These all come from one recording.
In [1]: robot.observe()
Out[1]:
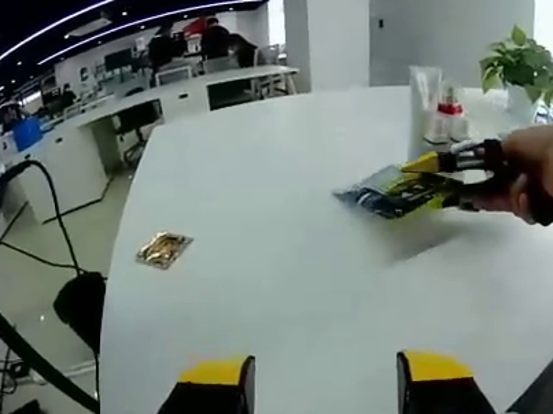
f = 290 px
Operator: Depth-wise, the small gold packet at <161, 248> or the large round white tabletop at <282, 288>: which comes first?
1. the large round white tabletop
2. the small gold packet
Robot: 1
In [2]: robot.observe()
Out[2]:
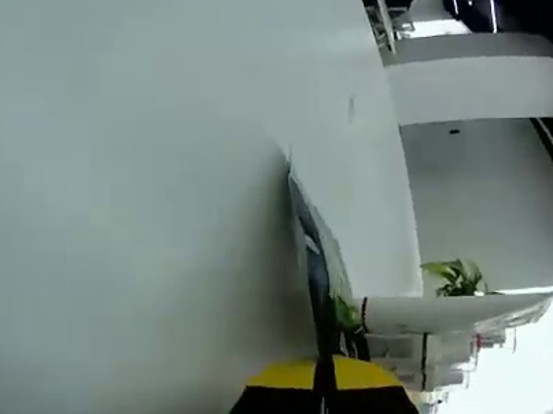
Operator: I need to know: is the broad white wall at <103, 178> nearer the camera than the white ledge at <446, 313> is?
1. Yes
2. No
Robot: 1
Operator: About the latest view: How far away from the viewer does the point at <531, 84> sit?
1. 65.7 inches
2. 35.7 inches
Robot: 1
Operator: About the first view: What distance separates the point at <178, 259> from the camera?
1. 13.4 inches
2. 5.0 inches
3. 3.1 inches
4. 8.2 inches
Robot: 1
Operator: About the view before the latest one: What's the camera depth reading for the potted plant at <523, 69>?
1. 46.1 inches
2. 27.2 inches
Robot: 2
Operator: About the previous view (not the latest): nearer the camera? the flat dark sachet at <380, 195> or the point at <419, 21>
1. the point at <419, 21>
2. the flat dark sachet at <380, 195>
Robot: 2
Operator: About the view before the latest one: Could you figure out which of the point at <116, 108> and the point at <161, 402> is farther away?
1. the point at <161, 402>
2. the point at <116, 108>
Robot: 2
